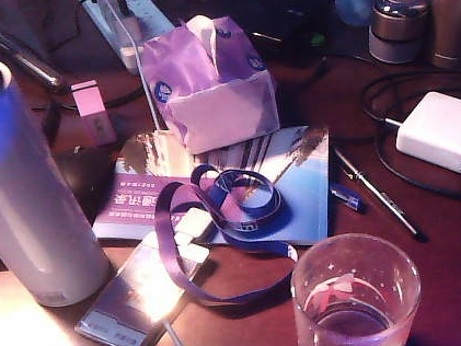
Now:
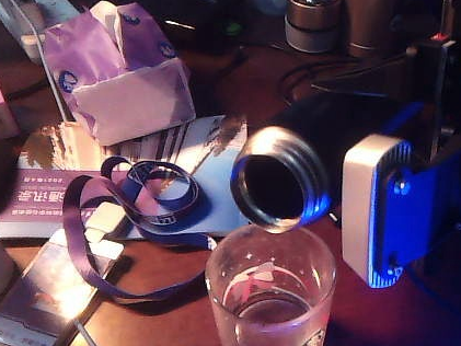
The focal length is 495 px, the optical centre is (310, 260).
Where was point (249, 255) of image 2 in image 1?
[331, 266]
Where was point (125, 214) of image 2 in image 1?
[212, 219]
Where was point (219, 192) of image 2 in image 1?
[300, 201]
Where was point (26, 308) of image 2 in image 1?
[119, 305]
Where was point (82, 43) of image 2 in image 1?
[178, 55]
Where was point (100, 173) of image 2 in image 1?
[189, 180]
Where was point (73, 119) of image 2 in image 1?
[166, 128]
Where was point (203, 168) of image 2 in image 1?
[285, 177]
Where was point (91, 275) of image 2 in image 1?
[179, 276]
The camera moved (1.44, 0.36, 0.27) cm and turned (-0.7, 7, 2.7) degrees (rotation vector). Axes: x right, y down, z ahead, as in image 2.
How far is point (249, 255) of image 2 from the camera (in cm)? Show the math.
Same point in image 1: (331, 266)
Lens distortion: small
With the camera's turn undone = (331, 266) rotated by (0.7, -7, -2.7) degrees = (271, 260)
Shift in x = 271 - 249 = 22 px
Pixels from centre = 271 - 310 = -39 px
Depth = (focal length × move right - pixels from centre × move ahead) / shift = (495 × 1.44 - (-39) × 0.27) / 22 = (712.8 - (-10.53)) / 22 = 723.33 / 22 = 32.9 cm
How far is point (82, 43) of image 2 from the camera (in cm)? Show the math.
Same point in image 1: (178, 55)
Lens distortion: small
With the camera's turn undone = (178, 55) rotated by (0.7, -7, -2.7) degrees = (99, 47)
Shift in x = 99 - 82 = 17 px
Pixels from centre = 99 - 310 = -211 px
Depth = (focal length × move right - pixels from centre × move ahead) / shift = (495 × 1.44 - (-211) × 0.27) / 17 = (712.8 - (-56.97)) / 17 = 769.77 / 17 = 45.3 cm
